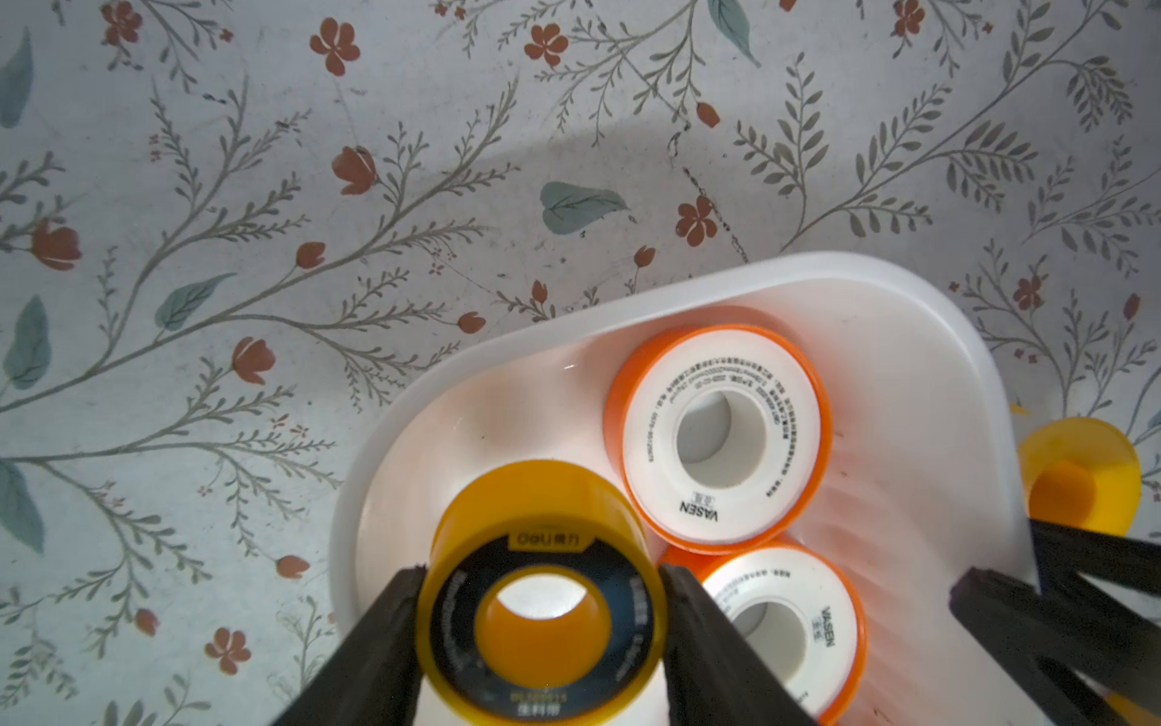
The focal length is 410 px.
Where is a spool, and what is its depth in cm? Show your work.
Location: (586, 641)
Opposite edges: (421, 591), (663, 593)
Size in pixels = sqrt((663 - 421)^2 + (593 - 591)^2) = 242 px
Real size: about 4.7 cm
Distance from the camera = focal length * real size / size in pixels = 410 * 4.7 / 242 = 8.0 cm
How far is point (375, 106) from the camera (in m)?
0.141
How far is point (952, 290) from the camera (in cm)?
15.7
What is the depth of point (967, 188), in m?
0.155
